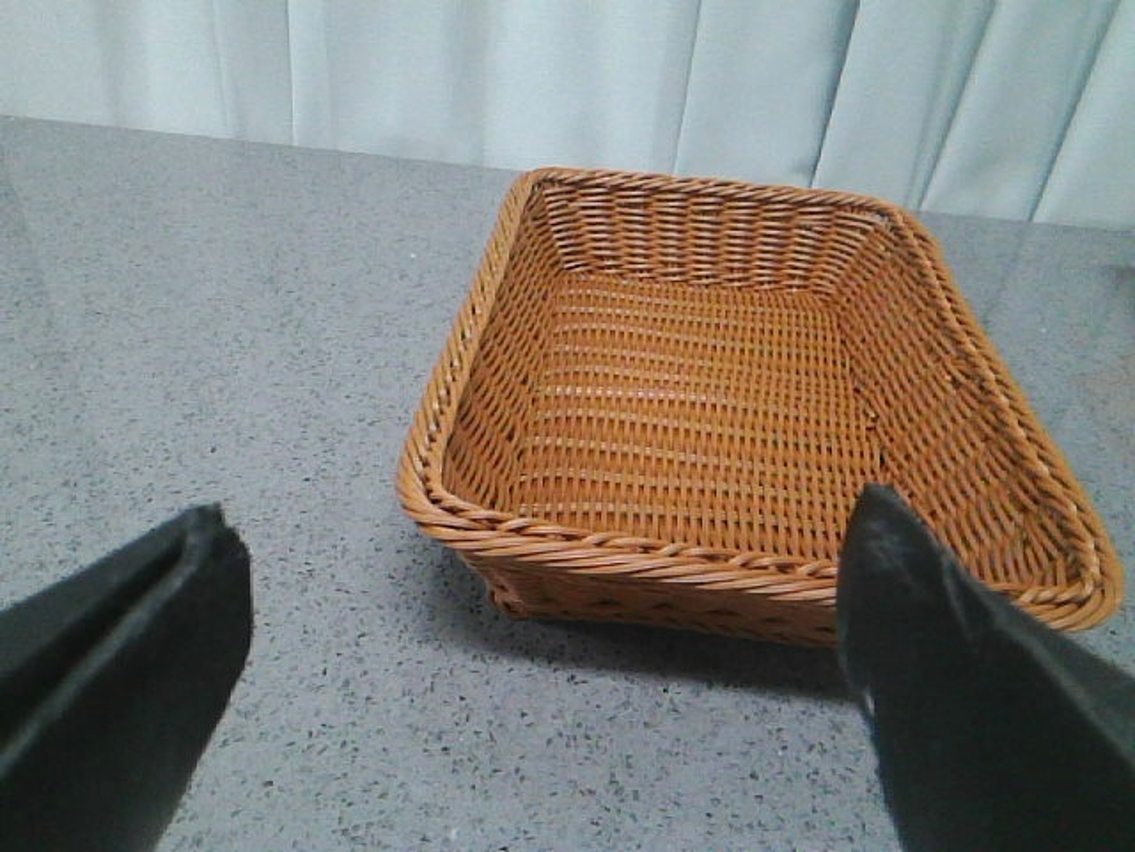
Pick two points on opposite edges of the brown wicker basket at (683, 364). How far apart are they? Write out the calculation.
Actual span ≈ 24.1 cm
Opposite edges: (431, 380), (1050, 440)
Span in pixels = sqrt((1050 - 431)^2 + (440 - 380)^2) = 622 px
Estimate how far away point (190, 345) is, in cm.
46.5
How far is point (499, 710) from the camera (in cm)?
29.4
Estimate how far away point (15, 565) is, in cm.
33.0
